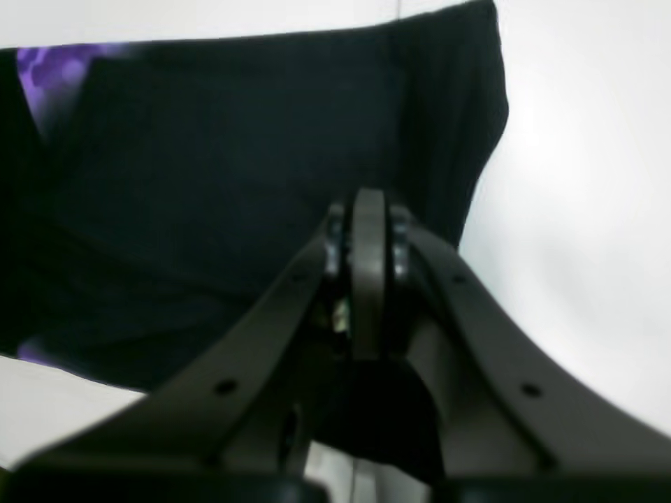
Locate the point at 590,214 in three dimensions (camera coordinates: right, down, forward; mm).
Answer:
(141, -20, 198)

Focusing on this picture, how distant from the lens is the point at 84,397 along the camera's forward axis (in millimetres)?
257

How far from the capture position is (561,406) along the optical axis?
0.169 feet

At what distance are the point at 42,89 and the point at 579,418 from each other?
32.4 centimetres

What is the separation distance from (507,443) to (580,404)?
0.012 metres

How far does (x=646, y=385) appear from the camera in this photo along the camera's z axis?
0.617 ft

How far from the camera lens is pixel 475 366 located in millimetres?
61

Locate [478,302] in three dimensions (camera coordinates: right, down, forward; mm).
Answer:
(29, 10, 75)

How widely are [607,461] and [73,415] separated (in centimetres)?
30.3

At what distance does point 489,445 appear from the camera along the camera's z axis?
0.189 feet

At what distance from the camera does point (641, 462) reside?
42 millimetres

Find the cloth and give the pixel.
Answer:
(207,175)

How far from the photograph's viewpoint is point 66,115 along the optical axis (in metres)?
0.253

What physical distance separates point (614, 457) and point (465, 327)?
0.096 ft

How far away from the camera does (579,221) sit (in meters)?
0.199
